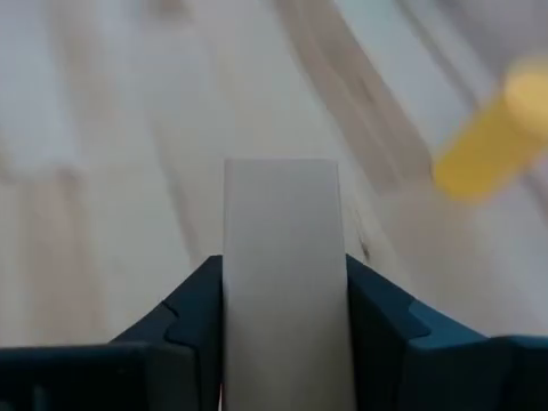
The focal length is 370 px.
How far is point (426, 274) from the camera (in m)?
0.165
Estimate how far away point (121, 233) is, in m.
0.176
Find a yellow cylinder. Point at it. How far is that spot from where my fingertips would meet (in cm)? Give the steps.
Where the fingertips would meet: pixel (273, 274), depth ≈ 11.0 cm
Yellow cylinder: pixel (536, 114), depth ≈ 12.6 cm
Ahead = object depth − fingertip depth = 12.6 − 11.0 = 1.6 cm
Right of the fingertips ≈ 9.2 cm
Down from the fingertips ≈ -5.2 cm
Total distance = √(ahead² + right² + down²) = √(1.6² + 9.2² + (-5.2)²) = 10.7 cm
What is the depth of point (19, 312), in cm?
16.2
